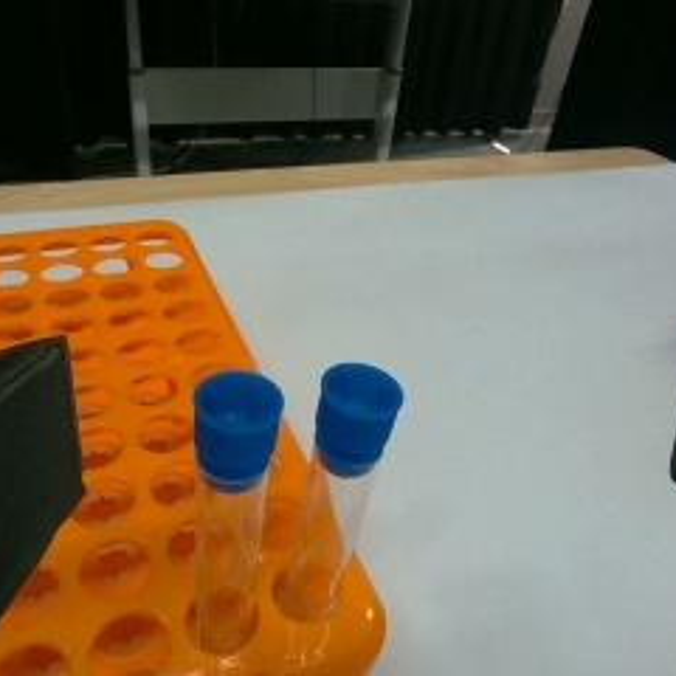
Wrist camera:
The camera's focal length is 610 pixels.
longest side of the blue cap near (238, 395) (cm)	2
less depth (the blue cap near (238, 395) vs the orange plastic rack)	blue cap
